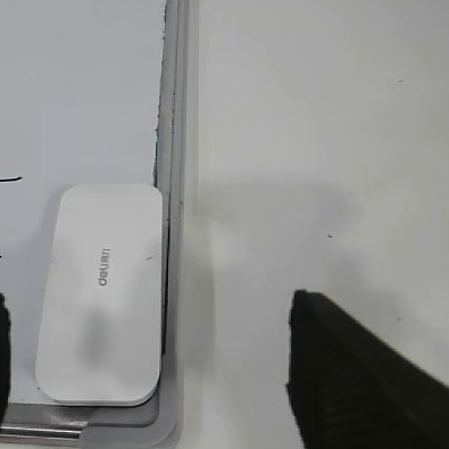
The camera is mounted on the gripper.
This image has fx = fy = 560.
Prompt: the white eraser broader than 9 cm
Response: no

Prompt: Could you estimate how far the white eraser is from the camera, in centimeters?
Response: 27.7

